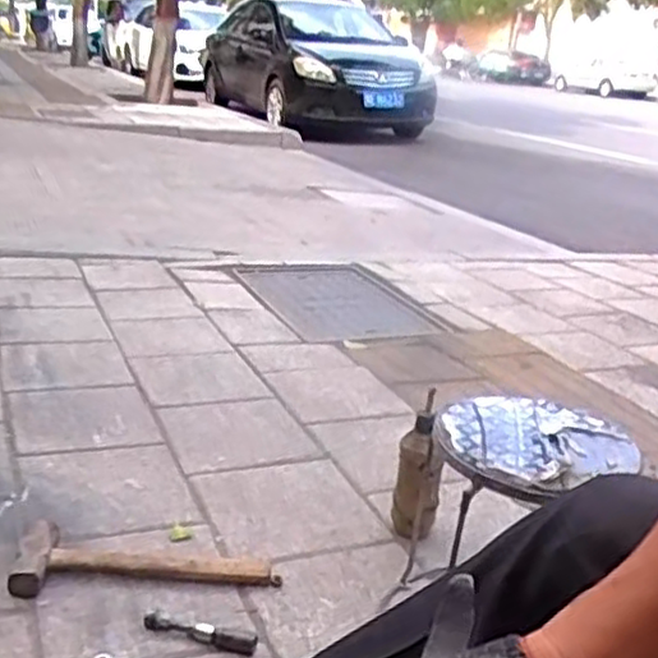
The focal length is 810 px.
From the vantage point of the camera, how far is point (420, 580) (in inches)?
41.77

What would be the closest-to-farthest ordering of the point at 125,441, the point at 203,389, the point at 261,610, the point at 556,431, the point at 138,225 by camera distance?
the point at 556,431 < the point at 261,610 < the point at 125,441 < the point at 203,389 < the point at 138,225

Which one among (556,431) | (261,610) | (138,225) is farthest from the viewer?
(138,225)

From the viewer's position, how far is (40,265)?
2.140 meters

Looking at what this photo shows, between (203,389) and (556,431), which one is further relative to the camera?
(203,389)

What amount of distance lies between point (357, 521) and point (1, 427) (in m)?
0.613

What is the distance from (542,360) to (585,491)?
1336 mm

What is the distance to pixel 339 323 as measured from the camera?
2.040 metres

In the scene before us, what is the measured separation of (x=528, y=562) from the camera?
22.52 inches

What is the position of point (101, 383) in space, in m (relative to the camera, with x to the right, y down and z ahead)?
(-0.428, 0.103, 1.522)

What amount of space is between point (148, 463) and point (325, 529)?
12.31 inches

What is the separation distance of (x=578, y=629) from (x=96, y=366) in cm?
126.9

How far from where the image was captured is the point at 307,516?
1.200 meters

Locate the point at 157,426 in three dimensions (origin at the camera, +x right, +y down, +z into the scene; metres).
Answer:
(-0.299, 0.169, 1.416)

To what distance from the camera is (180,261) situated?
7.817 feet

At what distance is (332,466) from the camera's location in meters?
1.346

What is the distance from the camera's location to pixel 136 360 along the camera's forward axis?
164.6 centimetres

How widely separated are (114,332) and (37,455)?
1.804ft

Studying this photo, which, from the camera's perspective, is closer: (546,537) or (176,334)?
(546,537)

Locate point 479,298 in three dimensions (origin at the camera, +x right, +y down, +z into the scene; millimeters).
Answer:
(438, -89, 2375)

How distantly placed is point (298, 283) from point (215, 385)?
79.6 centimetres

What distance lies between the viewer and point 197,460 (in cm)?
131.4

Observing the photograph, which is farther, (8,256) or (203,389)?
(8,256)
